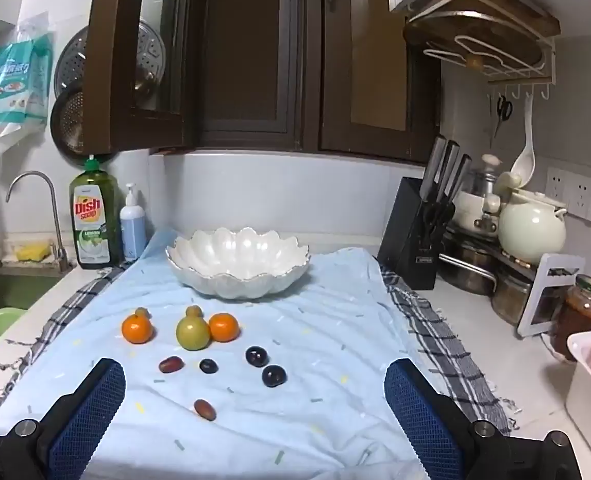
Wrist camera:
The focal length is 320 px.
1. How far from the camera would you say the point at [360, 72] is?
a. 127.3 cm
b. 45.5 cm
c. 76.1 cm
c
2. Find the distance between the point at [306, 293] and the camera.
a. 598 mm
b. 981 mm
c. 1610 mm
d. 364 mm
a
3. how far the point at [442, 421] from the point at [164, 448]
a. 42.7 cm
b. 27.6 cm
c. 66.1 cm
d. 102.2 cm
b
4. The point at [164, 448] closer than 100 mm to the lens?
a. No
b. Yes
a
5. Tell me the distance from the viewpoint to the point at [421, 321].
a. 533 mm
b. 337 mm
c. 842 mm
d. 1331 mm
a
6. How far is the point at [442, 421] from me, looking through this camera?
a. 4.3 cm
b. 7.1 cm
b
